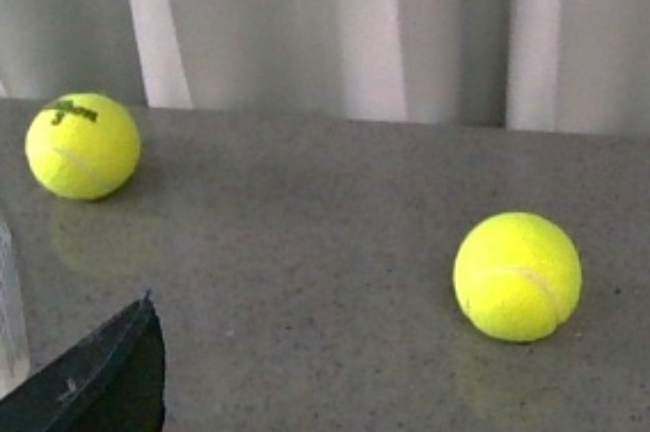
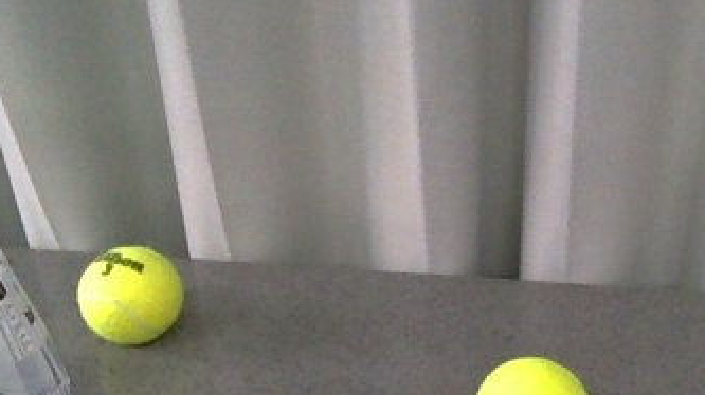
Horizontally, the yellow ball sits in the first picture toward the right.
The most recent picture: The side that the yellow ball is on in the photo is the left.
